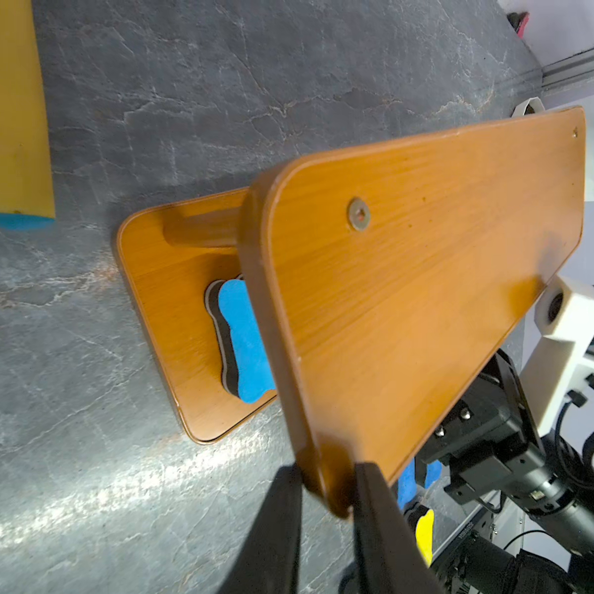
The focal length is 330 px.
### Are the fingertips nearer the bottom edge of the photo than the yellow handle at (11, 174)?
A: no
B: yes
B

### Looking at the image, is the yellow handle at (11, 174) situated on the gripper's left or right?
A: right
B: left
B

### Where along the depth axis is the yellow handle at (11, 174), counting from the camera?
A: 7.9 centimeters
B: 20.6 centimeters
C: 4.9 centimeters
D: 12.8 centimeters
D

